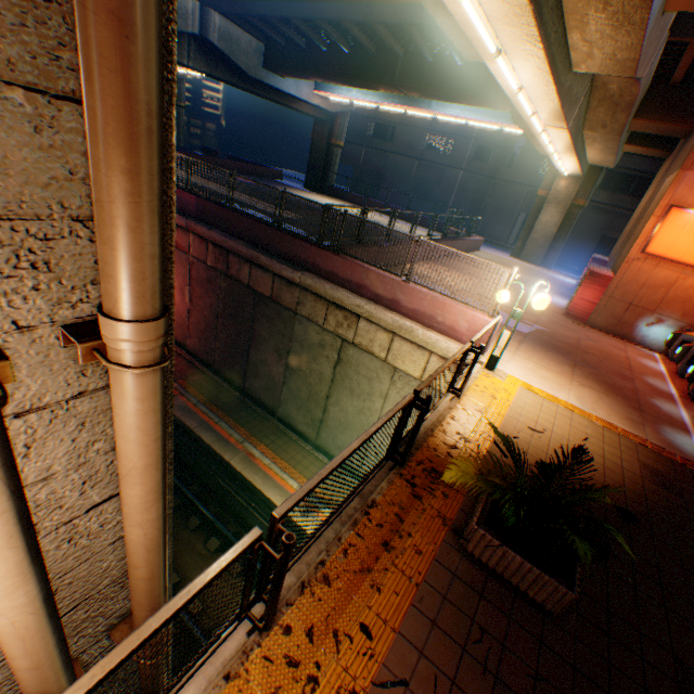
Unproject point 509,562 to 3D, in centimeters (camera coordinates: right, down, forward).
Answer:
(167, 222, 357)

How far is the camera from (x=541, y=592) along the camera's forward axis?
3451 millimetres

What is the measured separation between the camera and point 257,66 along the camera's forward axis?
23344mm

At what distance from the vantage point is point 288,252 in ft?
38.0

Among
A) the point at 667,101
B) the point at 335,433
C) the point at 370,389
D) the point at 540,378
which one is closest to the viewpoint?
the point at 540,378

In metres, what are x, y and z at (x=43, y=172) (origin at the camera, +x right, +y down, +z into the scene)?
(-1.02, -0.58, 1.17)

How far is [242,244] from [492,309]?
866cm

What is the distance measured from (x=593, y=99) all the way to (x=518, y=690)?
16.8 meters

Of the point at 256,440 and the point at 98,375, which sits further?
the point at 256,440

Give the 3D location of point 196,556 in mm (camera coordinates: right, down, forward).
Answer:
(-4389, 6132, 10141)

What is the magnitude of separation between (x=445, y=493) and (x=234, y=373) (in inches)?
474

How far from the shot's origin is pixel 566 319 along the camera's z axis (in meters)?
14.2

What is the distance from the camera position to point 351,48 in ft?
65.5

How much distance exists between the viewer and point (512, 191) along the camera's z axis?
3541cm

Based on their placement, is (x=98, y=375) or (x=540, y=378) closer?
(x=98, y=375)

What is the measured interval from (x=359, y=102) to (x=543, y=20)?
24.9 metres

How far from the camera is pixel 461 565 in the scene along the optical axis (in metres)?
3.74

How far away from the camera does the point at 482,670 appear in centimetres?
295

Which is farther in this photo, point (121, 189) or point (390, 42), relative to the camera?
point (390, 42)

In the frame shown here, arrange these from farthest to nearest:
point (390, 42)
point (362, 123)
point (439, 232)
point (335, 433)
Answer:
point (362, 123), point (439, 232), point (390, 42), point (335, 433)

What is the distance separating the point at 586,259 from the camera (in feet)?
111

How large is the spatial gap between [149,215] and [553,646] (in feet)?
15.3

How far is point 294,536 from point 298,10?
78.4ft
